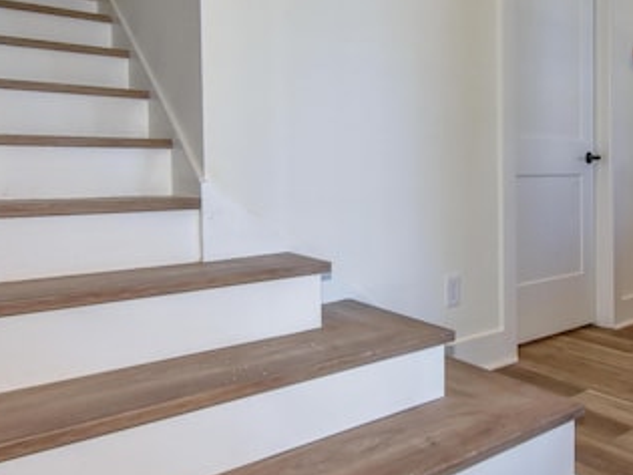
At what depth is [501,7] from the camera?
7.05 ft

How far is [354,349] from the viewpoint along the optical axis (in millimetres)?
1361

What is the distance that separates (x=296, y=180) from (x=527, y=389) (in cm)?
90

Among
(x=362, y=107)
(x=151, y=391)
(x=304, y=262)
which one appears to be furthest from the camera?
(x=362, y=107)

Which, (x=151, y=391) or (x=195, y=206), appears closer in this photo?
(x=151, y=391)

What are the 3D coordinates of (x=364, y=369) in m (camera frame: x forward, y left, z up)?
(1.36, -0.12, -0.30)

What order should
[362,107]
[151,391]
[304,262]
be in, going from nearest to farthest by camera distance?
[151,391] < [304,262] < [362,107]

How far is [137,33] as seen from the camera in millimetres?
2211

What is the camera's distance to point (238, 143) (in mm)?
1670

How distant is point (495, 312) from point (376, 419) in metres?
1.05

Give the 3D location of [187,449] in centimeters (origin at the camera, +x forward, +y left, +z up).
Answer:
(115, 24, -40)

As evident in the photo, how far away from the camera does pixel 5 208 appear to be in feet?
4.43

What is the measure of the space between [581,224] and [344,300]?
5.11 feet

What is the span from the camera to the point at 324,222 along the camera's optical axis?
182 centimetres

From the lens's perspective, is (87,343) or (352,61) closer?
(87,343)

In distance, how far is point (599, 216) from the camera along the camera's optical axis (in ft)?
9.03

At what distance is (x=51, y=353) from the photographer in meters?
1.20

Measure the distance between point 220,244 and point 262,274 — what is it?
10.9 inches

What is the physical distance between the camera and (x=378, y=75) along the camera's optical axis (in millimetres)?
1880

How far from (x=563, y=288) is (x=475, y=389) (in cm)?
137

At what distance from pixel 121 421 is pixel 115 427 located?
13 mm

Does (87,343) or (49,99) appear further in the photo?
(49,99)

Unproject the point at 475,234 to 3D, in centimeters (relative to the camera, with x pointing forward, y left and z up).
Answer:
(217, -63, 2)
